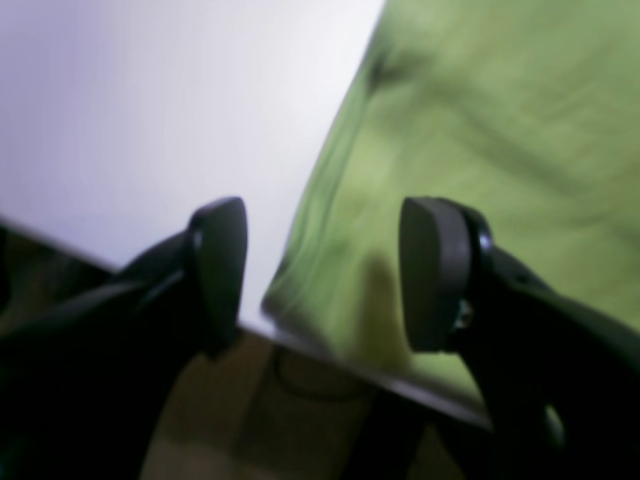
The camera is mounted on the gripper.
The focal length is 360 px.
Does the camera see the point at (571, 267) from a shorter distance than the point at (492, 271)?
no
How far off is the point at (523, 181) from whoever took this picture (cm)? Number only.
15.1
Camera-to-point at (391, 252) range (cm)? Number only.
15.1
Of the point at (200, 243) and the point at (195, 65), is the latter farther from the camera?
yes
